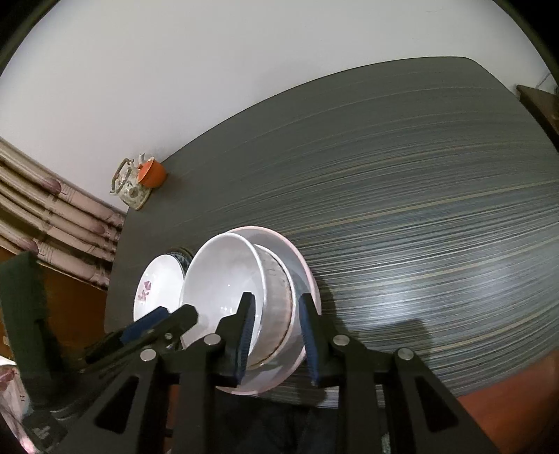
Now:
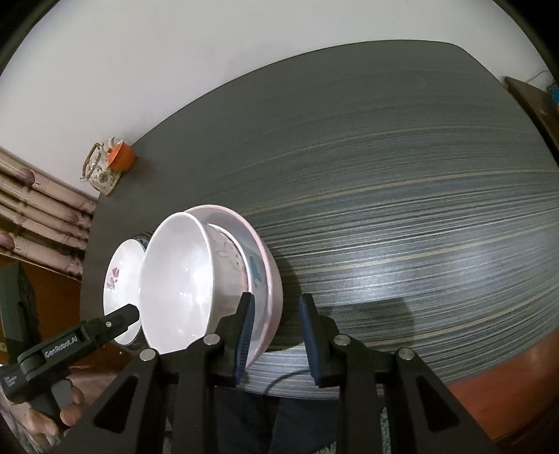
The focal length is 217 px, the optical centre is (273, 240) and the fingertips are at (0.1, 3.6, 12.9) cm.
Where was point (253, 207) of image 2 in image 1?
[290, 228]
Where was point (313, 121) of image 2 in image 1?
[345, 144]
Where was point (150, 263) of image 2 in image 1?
[194, 279]
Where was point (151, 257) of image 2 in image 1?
[195, 273]
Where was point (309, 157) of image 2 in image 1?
[343, 179]
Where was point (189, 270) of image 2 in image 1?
[231, 286]
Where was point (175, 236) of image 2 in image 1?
[220, 254]
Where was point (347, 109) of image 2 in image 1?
[376, 131]
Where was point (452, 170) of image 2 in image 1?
[474, 190]
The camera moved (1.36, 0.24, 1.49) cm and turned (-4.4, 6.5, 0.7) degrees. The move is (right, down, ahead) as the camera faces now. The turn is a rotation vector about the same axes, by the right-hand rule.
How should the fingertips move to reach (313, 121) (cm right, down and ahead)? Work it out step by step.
In image 1: (345, 144)
Lens distortion: too large to triangulate
Estimated depth ≈ 24.8 cm
Right of the camera ≈ 5.2 cm
Down from the camera ≈ -15.5 cm
From the fingertips = (right, down, depth) − fingertips = (5.2, -15.5, 24.8) − (0.1, 3.6, 12.9) = (5.1, -19.1, 11.9) cm
Would closing now pinch that exact spot? no
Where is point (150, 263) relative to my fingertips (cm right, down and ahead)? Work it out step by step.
In image 1: (194, 279)
Lens distortion: too large to triangulate
Estimated depth ≈ 16.0 cm
Right of the camera ≈ -10.3 cm
Down from the camera ≈ 2.0 cm
From the fingertips = (right, down, depth) − fingertips = (-10.3, 2.0, 16.0) − (0.1, 3.6, 12.9) = (-10.4, -1.6, 3.1) cm
Would closing now pinch that exact spot? no
